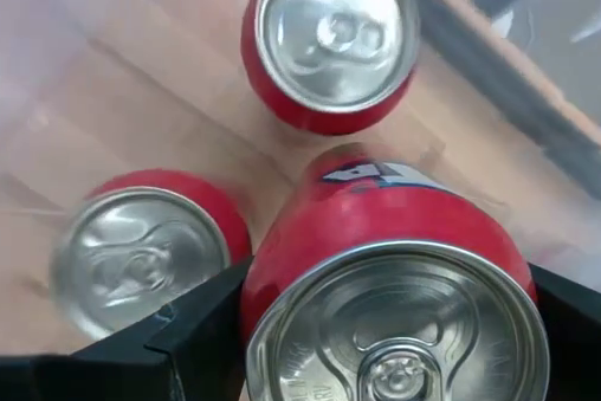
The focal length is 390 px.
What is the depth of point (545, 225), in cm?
28.6
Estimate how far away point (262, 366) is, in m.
0.07
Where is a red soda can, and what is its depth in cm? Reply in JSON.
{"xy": [157, 232], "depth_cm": 12.1}
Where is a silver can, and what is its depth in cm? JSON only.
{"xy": [400, 337], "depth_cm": 7.6}
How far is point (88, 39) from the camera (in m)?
0.22
